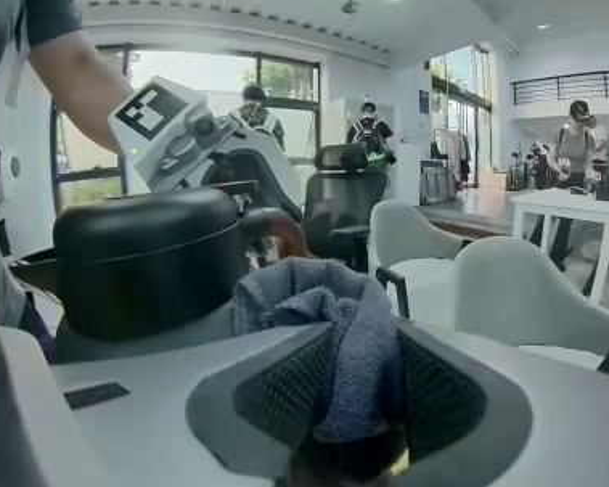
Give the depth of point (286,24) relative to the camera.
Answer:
2419 mm.
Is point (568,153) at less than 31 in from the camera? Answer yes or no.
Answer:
No.
